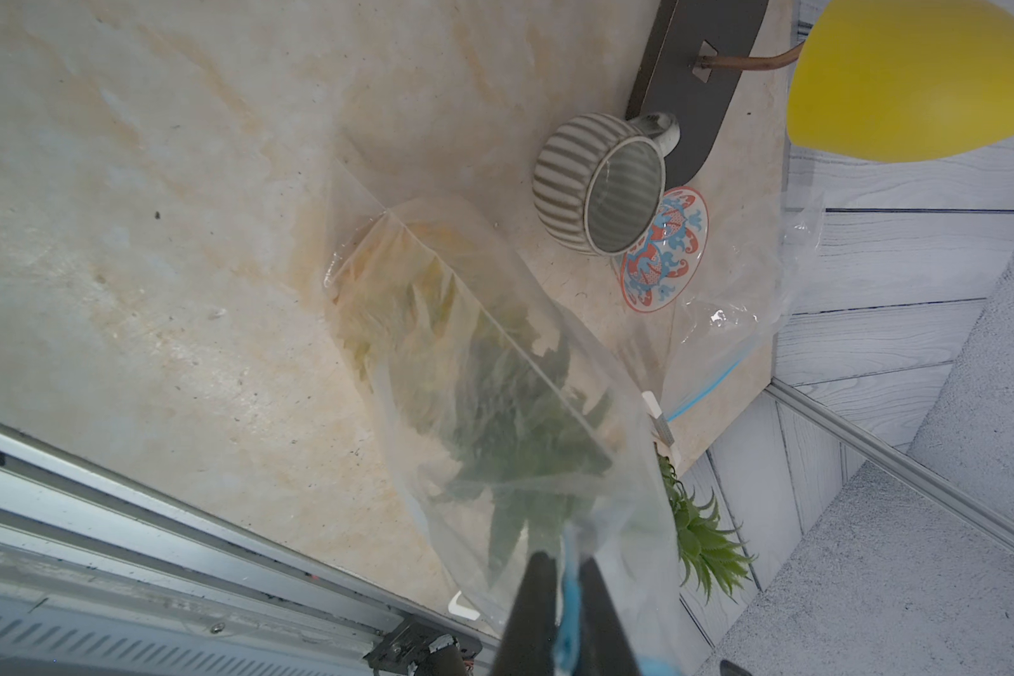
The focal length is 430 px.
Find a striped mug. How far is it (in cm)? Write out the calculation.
Pixel: (613, 219)
Edges: (537, 157), (662, 194)
Size in the image = √((662 − 537)² + (194 − 157)²) = 130 px
Real size ≈ 10.7 cm
Distance from the camera = focal length × real size ÷ size in the image = 430 × 10.7 ÷ 130 = 35.4 cm
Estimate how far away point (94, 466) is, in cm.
26.7
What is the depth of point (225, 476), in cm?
31.8
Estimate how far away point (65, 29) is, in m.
0.189
